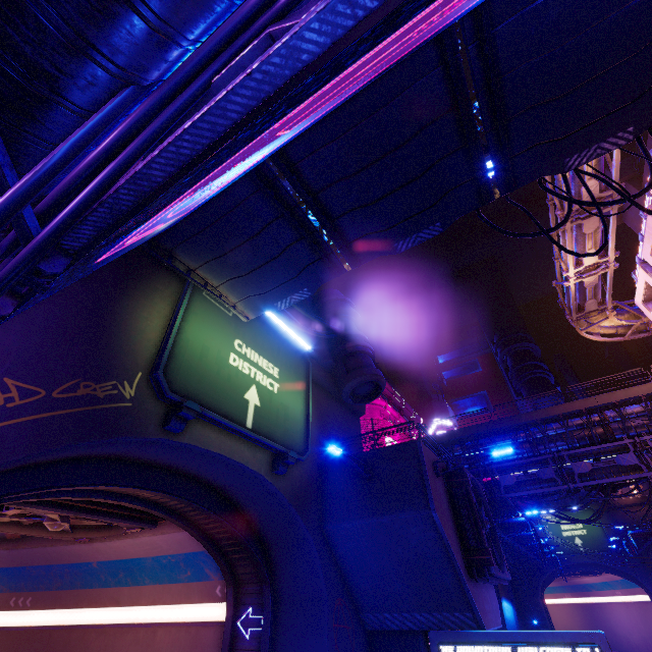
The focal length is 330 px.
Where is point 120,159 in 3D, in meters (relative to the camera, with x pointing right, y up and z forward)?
(-1.81, 1.47, 2.87)

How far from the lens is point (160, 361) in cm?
945

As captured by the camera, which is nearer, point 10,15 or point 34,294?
point 10,15

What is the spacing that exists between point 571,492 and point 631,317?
46.5 ft

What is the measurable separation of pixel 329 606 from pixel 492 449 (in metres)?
8.97

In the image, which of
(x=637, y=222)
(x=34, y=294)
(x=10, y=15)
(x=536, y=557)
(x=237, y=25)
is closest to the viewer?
(x=10, y=15)

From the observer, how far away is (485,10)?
5.23 meters

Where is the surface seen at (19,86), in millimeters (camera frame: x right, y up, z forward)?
(-2227, 1745, 2371)

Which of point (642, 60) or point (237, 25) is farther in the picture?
point (642, 60)

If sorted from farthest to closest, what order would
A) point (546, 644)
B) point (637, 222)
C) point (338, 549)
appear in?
point (637, 222) > point (338, 549) > point (546, 644)

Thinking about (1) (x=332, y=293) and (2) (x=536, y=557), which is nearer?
(1) (x=332, y=293)

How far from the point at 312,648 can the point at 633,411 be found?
25.3 metres

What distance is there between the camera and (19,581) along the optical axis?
61.7ft

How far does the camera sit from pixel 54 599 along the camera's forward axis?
18.2m

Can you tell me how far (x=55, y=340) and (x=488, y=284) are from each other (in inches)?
3178

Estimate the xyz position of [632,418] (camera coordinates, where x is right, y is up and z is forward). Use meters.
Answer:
(20.98, -6.32, 22.34)

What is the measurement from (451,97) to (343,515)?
14.8 m

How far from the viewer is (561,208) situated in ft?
58.6

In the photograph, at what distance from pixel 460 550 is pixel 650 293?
17.4m

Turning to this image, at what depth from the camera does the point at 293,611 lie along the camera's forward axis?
13.2 m

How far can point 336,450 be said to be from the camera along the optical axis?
41.6ft

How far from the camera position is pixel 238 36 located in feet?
9.93

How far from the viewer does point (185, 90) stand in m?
3.01
